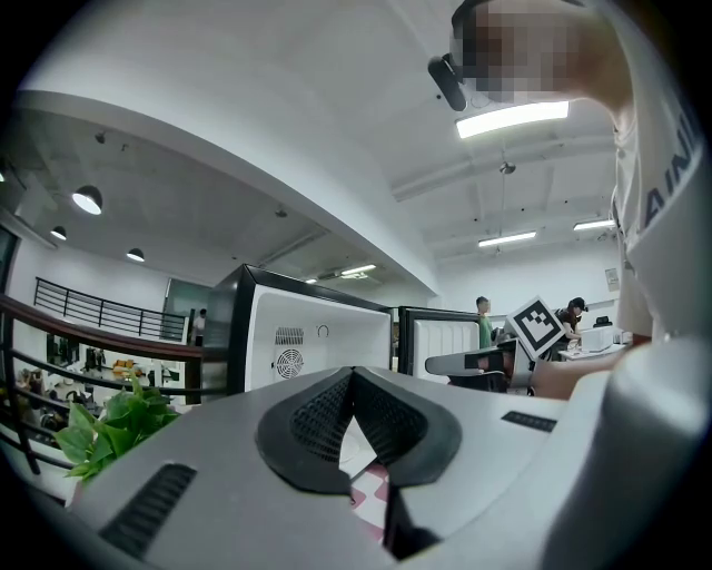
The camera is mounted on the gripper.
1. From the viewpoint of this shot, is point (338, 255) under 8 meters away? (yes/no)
Yes
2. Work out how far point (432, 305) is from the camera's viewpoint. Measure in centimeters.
436.3 centimeters
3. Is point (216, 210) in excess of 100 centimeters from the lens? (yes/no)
Yes
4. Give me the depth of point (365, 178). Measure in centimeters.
201.5 centimeters
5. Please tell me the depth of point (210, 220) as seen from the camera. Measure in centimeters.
258.1 centimeters
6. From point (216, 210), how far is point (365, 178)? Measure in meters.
2.611 meters
